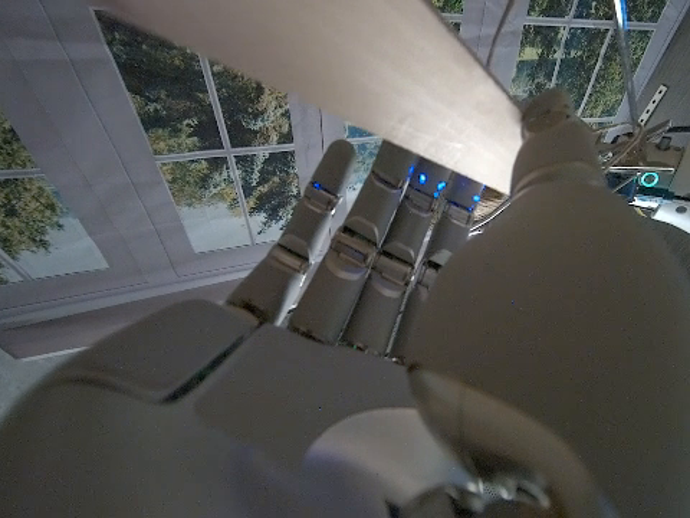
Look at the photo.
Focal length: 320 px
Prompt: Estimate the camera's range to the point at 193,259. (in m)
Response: About 0.762 meters.

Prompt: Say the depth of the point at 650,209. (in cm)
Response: About 26.3 centimeters.

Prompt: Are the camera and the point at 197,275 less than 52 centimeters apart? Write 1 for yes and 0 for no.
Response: 0

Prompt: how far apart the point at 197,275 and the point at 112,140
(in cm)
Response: About 29.3 centimeters.

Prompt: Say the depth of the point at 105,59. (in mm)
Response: About 526 millimeters.

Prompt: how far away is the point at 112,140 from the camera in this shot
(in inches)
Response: About 23.3 inches.

